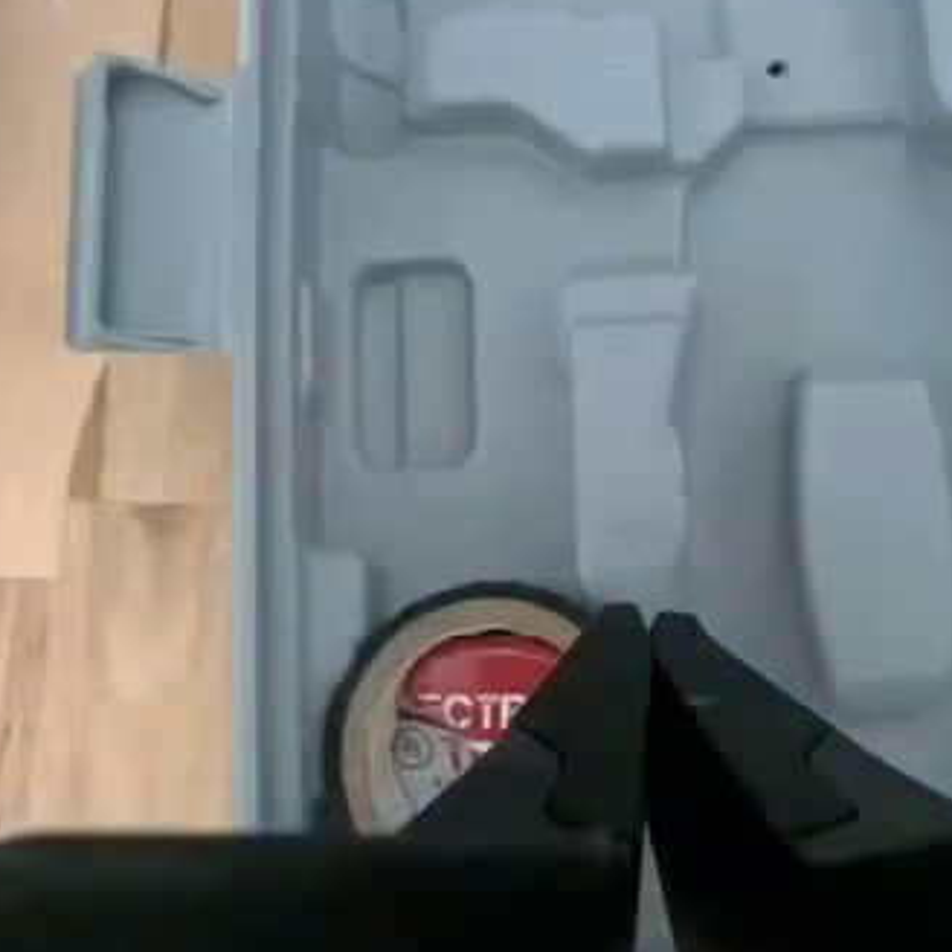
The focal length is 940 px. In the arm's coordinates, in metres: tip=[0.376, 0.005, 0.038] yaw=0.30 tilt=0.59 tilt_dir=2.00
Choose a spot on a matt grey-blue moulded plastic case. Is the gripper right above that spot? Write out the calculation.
Matt grey-blue moulded plastic case: pixel (790, 399)
Going straight down, the gripper lands at: (651, 673)
Error right in the image ~ 0.022 m
Error up in the image ~ 0.040 m
Image right, in the arm's axes = (cos(yaw), sin(yaw)) = (cos(0.30), sin(0.30)) = (0.955, 0.296)
Image up, in the arm's axes = (-sin(yaw), cos(yaw)) = (-0.296, 0.955)
Move = error right * image right + error up * image up = 0.022 * (0.955, 0.296) + 0.040 * (-0.296, 0.955) = (0.009, 0.045) m
New position = tip + move = (0.376, 0.005) + (0.009, 0.045) = (0.385, 0.050) m
Length of the move = sqrt(0.009**2 + 0.045**2) = 0.046 m
Lined up (within 0.02 m)? 0.046 >= 0.02, so no
